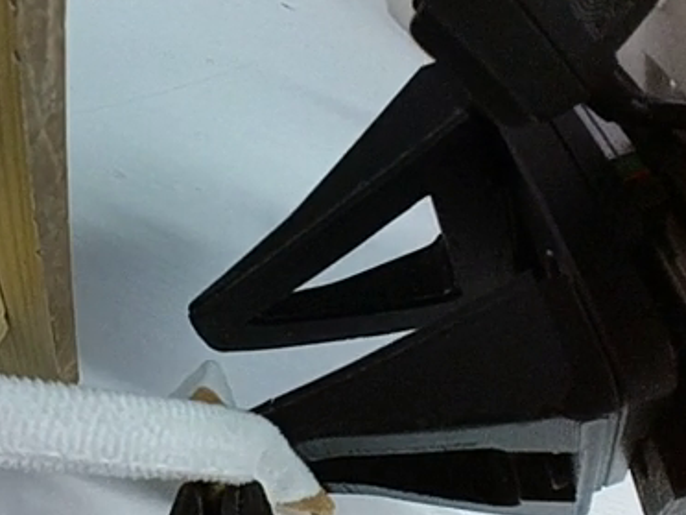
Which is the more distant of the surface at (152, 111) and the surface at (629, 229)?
the surface at (152, 111)
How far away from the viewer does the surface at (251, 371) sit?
~7.2 in
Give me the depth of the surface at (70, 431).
~2.8 in
